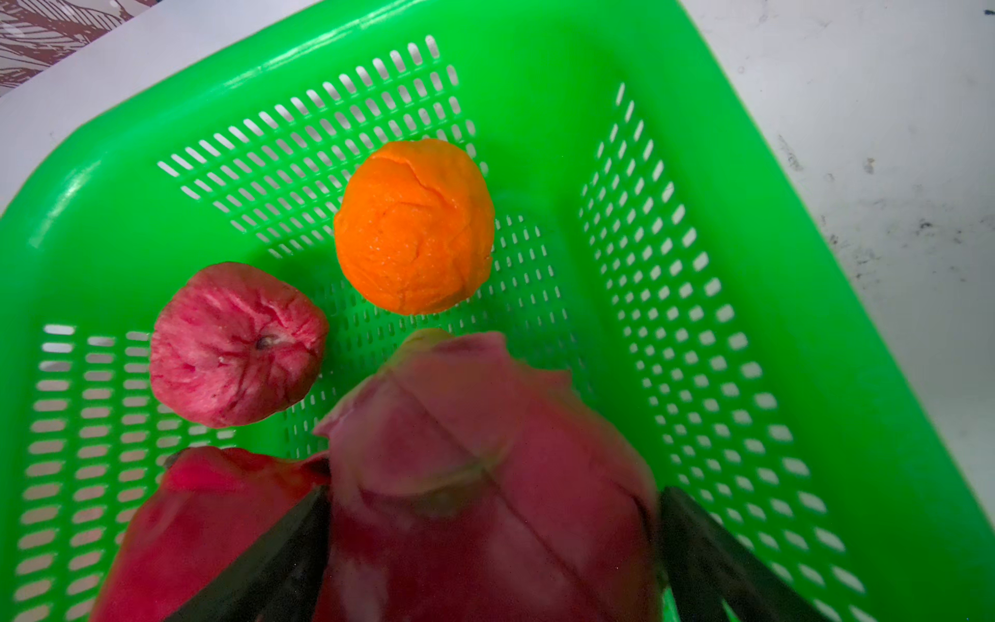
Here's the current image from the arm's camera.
If you cropped inward from the left edge of this photo, which would be cut off first, the bumpy red ball near (238, 343) or the orange ball near (414, 225)? Format: JSON Answer: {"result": "the bumpy red ball"}
A person stands opposite the camera, facing it. Is 'reach left from the bumpy red ball near (238, 343)' the right advice for getting the orange ball near (414, 225)? Format: JSON Answer: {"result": "yes"}
